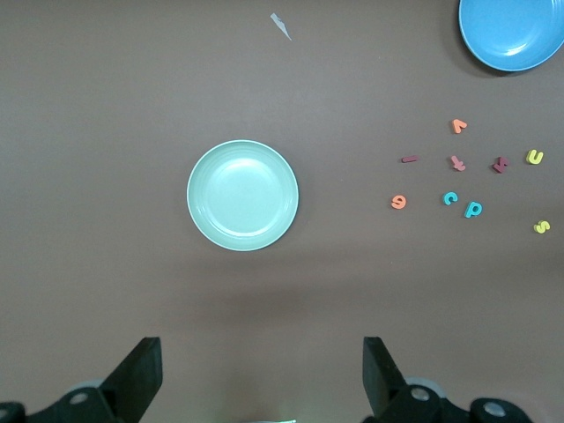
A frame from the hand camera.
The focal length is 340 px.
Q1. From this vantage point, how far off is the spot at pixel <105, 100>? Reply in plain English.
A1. The estimated depth of the spot at pixel <105, 100> from the camera is 24 in.

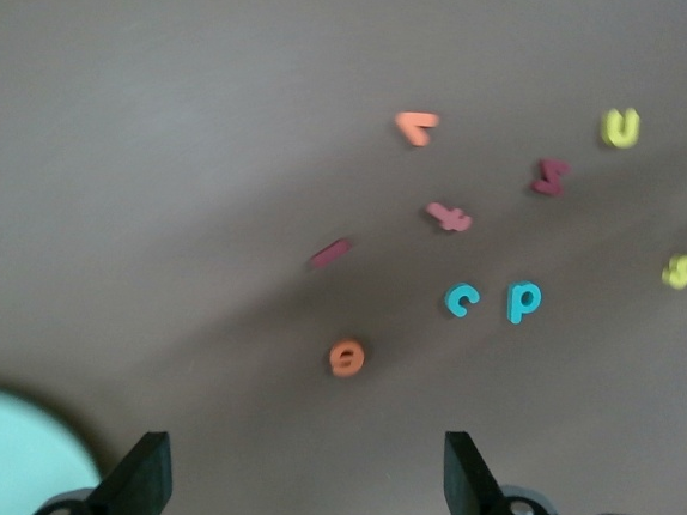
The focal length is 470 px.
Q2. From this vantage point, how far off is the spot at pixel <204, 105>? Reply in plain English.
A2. The estimated depth of the spot at pixel <204, 105> from the camera is 12 in.

